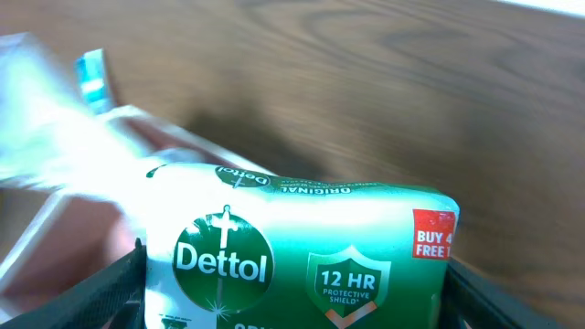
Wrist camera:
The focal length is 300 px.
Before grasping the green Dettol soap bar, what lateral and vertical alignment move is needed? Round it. left: 0cm / up: 2cm
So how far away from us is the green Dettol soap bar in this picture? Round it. 7cm
